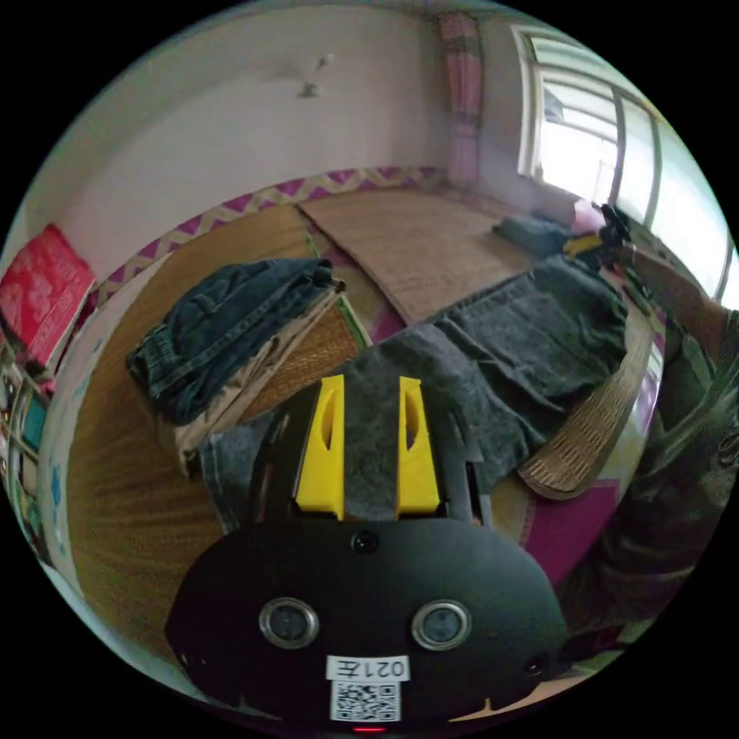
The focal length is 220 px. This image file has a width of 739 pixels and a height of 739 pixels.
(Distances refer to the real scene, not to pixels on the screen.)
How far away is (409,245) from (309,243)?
1.131 feet

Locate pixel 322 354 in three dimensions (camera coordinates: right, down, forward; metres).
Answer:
(-0.083, -0.033, 0.342)

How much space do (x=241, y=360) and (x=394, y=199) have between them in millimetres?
1415

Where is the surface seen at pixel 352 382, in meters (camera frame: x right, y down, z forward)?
(-0.029, 0.010, 0.291)

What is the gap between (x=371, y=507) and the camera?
20.7cm

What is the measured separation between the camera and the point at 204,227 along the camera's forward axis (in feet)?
3.714

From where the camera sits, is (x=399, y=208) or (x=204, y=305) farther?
(x=399, y=208)

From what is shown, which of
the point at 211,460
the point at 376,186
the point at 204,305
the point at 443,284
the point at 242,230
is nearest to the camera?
the point at 211,460

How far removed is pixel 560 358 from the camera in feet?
1.028

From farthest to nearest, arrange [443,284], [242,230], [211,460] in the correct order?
[242,230]
[443,284]
[211,460]

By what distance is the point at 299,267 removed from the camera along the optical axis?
37.3 cm

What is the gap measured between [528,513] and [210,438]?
0.416 m

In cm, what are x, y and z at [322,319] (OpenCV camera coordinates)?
(-9.6, -10.2, 38.6)

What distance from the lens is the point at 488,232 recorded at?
2.438 ft

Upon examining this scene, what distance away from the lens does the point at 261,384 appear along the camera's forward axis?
303 millimetres

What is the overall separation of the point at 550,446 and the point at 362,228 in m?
0.897

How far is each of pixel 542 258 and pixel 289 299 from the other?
0.864 m

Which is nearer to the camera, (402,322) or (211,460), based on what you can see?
(211,460)

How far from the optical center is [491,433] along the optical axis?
0.242 metres

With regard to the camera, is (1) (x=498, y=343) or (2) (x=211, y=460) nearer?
(2) (x=211, y=460)

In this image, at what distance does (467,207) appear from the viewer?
3.436ft

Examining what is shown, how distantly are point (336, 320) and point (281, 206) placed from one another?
1.544m

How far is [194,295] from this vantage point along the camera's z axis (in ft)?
1.188
